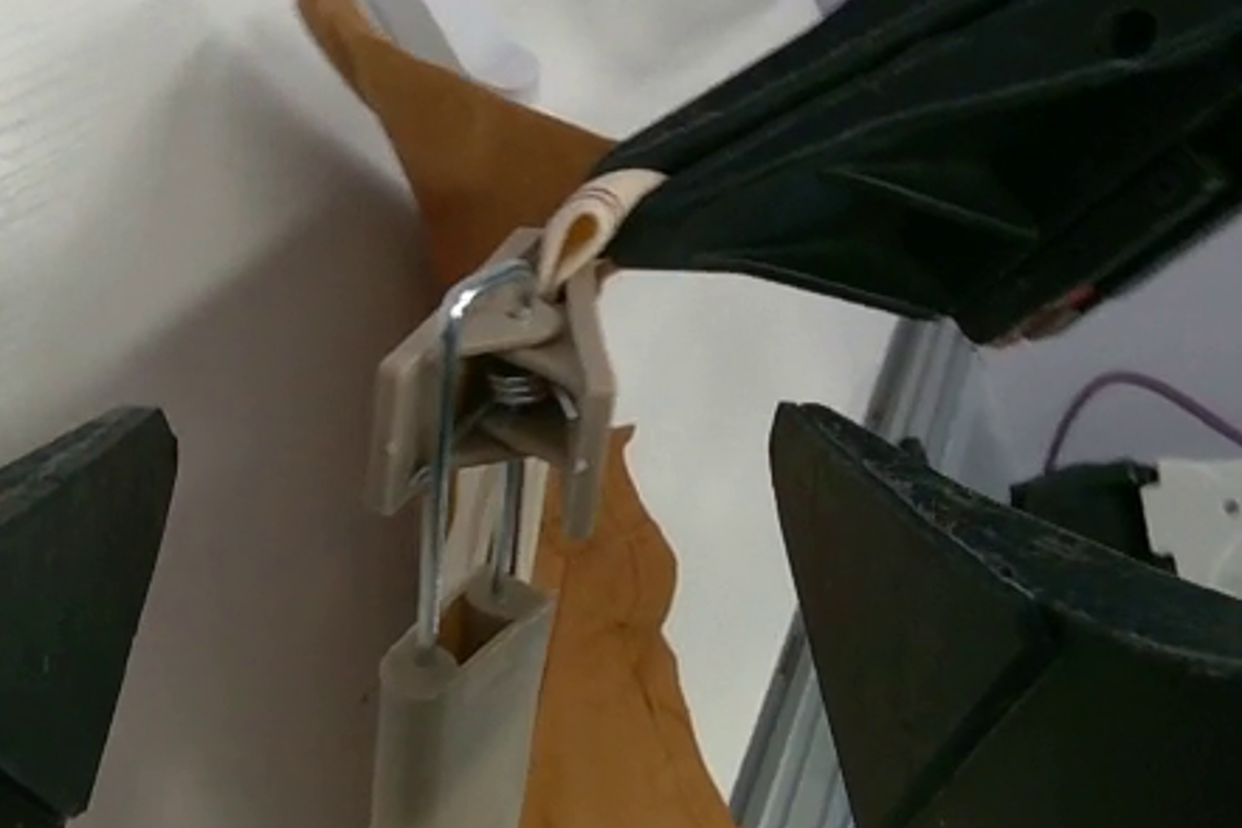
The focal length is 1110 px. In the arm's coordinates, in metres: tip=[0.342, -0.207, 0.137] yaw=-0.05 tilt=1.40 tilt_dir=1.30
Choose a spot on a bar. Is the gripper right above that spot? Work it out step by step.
Bar: pixel (452, 764)
Going straight down, the gripper lands at: (469, 420)
Gap right in the picture ~ 0.012 m
Gap up in the picture ~ -0.043 m
Picture right, in the arm's axes = (cos(yaw), sin(yaw)) = (cos(-0.05), sin(-0.05)) = (0.999, -0.050)
Picture up, in the arm's axes = (-sin(yaw), cos(yaw)) = (0.050, 0.999)
Move = gap right * picture right + gap up * picture up = 0.012 * (0.999, -0.050) + (-0.043) * (0.050, 0.999) = (0.010, -0.044) m
New position = tip + move = (0.342, -0.207) + (0.010, -0.044) = (0.352, -0.251) m
Distance to move = sqrt(0.010**2 + (-0.044)**2) = 0.045 m
Lined up (within 0.02 m)? 0.045 >= 0.02, so no
